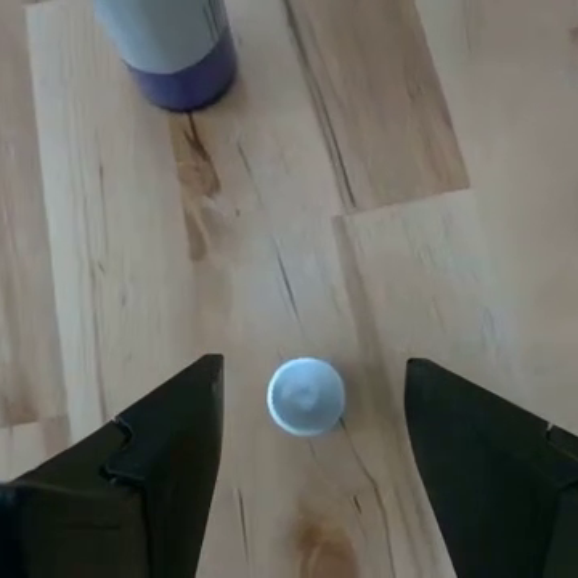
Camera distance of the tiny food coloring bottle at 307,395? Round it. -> 11 cm.
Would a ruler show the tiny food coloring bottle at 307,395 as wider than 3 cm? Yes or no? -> No.
